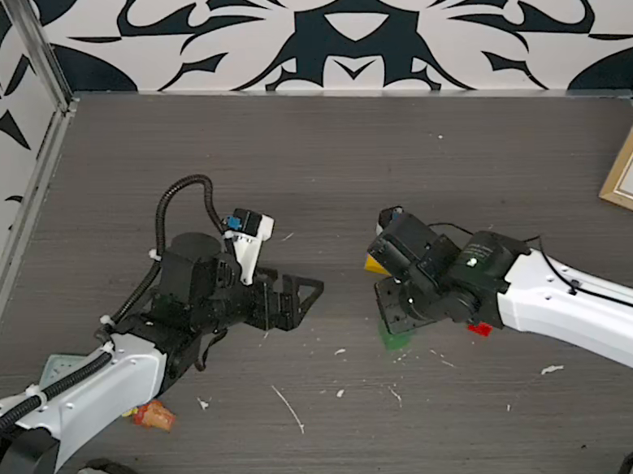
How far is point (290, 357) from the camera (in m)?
0.901
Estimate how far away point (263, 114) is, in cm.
126.5
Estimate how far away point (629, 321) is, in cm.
49.3
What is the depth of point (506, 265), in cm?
57.2
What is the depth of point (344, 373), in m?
0.892
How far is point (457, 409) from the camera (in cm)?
85.7
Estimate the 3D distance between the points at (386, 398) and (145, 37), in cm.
77.6
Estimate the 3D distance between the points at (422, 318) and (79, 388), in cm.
36.9
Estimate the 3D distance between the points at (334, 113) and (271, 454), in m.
0.645
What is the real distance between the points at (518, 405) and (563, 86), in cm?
68.3
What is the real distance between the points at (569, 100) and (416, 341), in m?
0.627
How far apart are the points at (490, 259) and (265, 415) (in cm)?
44.4
